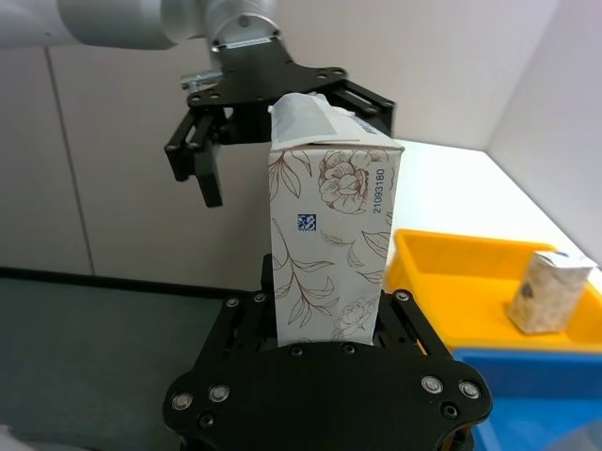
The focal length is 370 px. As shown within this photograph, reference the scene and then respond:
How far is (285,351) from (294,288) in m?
0.023

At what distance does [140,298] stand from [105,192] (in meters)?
0.382

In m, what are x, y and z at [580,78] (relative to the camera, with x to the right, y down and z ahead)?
(0.523, -0.273, 0.688)

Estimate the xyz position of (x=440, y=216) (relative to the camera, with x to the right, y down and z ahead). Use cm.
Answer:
(25.5, -1.3, 68.1)

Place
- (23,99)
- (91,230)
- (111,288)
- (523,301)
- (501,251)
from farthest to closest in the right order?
(111,288), (91,230), (23,99), (501,251), (523,301)

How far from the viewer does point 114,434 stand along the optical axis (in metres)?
0.849

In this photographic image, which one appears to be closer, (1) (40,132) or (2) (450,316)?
(2) (450,316)

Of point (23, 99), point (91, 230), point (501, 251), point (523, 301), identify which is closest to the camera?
point (523, 301)

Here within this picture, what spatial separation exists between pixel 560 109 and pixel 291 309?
0.846m

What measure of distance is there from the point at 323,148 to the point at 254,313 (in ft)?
0.255

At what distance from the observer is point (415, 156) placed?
0.889 metres

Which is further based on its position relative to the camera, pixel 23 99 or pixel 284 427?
pixel 23 99

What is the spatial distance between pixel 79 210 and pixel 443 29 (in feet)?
3.318

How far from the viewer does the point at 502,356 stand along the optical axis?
0.347 m

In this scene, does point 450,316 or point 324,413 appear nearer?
point 324,413

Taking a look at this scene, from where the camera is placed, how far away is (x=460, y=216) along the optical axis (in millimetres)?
691

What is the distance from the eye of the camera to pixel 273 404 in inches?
3.99

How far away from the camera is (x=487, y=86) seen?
0.862 meters

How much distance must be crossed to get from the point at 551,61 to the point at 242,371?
3.030 feet

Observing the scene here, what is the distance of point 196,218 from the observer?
1021mm

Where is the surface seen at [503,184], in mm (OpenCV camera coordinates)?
(447, -87, 817)

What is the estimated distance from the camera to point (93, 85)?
0.800 meters

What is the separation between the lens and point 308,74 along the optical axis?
0.218 m
